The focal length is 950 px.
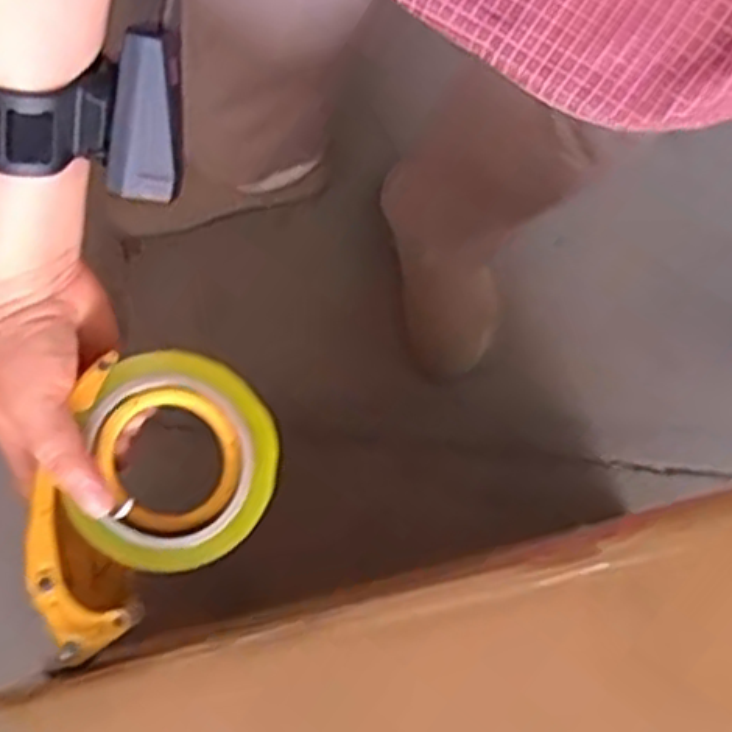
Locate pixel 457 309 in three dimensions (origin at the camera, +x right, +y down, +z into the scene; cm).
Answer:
(9.6, -5.8, 107.6)

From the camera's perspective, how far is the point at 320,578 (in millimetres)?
1032

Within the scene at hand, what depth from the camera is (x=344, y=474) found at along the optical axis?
106.5 cm

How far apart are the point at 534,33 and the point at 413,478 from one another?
1.873ft

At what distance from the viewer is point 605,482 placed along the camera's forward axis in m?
1.087

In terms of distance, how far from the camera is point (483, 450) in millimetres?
1101

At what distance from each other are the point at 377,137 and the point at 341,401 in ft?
0.921

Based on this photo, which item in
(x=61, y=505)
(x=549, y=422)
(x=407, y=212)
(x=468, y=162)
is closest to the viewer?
(x=61, y=505)

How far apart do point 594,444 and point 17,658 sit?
670mm

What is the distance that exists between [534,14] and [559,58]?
0.029m

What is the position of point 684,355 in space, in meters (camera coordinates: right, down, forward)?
(0.388, -0.006, 1.255)

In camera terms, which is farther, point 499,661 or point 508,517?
point 508,517

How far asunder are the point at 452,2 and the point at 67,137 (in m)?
0.302

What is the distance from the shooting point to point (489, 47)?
24.58 inches

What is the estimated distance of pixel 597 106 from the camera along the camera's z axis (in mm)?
621

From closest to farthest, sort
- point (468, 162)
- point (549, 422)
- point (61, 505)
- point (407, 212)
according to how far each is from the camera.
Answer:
point (61, 505) < point (468, 162) < point (407, 212) < point (549, 422)

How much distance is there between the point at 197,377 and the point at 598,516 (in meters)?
0.707

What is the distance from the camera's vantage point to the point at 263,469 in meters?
0.464

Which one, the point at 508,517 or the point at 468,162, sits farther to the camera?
the point at 508,517

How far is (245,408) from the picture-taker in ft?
1.537

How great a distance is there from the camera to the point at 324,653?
0.447 meters

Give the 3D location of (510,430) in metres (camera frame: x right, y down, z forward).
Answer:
(0.160, 0.077, 1.114)

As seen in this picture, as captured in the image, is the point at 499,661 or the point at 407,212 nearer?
the point at 499,661
